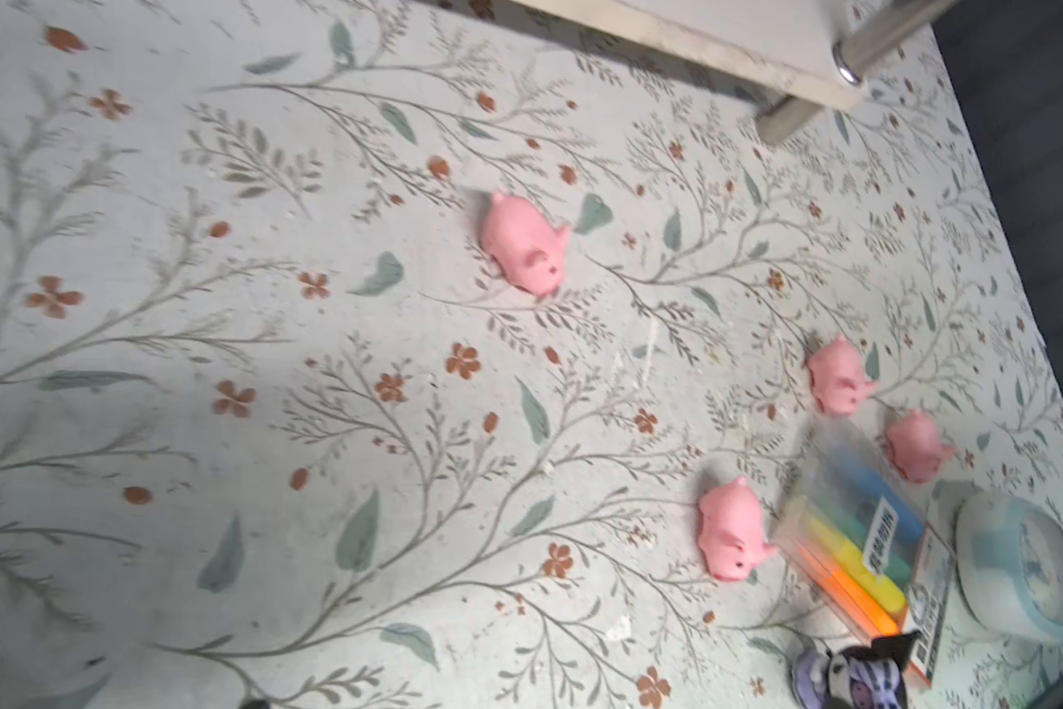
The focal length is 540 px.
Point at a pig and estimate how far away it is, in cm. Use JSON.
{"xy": [523, 245], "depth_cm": 25.2}
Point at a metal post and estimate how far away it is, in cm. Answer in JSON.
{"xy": [867, 47], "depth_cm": 34.2}
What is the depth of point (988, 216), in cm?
57.8
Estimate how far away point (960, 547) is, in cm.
39.4
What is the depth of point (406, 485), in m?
0.224
